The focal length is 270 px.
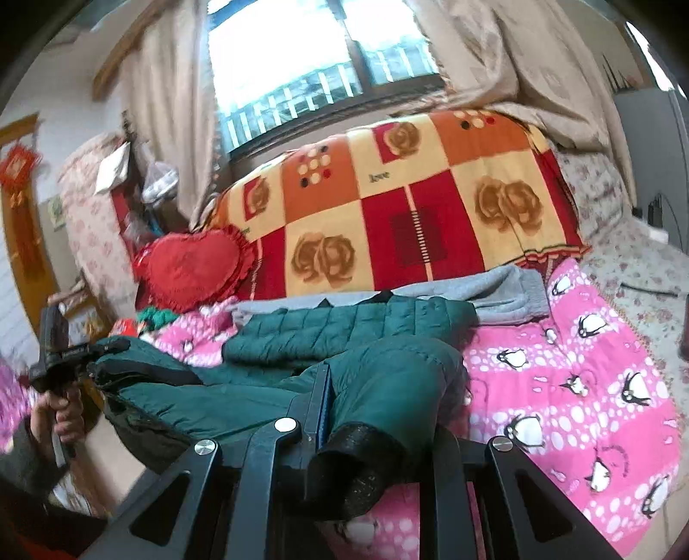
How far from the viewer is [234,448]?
0.071 metres

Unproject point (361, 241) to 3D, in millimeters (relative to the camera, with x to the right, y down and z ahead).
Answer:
(41, -157, 681)

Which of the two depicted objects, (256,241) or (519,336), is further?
(256,241)

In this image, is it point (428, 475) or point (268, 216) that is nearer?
point (428, 475)

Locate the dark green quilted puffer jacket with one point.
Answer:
[344, 336]

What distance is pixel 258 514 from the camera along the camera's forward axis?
0.044 m

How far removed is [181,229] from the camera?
1.166 metres

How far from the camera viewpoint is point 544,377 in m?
0.273

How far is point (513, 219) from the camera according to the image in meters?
0.511

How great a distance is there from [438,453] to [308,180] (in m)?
0.814

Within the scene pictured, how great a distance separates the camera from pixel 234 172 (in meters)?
1.145

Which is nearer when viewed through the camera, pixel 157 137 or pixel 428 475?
pixel 428 475

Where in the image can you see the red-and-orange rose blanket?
(409, 216)

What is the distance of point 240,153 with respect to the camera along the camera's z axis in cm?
112.6

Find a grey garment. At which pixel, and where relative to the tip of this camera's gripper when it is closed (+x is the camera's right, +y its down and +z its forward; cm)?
(508, 293), offset (33.1, -5.3, 33.8)

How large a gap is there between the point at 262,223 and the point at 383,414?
861 millimetres

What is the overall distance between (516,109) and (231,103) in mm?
1578

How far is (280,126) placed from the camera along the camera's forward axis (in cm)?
100.9

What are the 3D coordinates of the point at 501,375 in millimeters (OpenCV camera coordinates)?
(217, 103, 312)

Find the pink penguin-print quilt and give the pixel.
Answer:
(581, 379)

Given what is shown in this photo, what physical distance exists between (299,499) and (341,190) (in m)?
0.745
